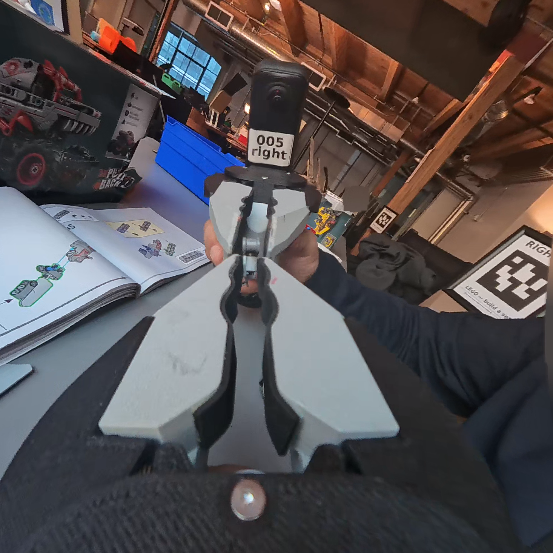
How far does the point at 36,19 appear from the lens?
189mm

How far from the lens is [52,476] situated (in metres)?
0.052

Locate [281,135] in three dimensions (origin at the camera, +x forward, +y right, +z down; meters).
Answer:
(0.271, 0.003, -0.123)

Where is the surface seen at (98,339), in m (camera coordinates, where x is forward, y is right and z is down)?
(0.189, -0.118, 0.042)

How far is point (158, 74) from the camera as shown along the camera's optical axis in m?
3.398

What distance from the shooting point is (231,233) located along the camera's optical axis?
0.550 feet

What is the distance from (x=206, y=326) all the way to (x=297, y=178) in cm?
21.2

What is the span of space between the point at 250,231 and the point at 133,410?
14.8cm

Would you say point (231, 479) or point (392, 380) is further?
point (392, 380)

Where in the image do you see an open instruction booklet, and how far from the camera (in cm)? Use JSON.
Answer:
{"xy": [7, 278], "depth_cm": 16.9}

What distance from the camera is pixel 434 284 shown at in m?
1.316

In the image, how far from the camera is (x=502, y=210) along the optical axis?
5.359m

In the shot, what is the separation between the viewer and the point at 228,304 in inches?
4.04

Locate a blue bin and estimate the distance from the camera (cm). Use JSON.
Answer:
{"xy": [191, 160], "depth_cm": 64.7}

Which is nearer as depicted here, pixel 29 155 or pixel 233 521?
pixel 233 521

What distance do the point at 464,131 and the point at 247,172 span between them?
3.997 m

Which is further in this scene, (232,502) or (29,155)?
(29,155)

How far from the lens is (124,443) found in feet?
0.190

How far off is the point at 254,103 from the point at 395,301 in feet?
0.963
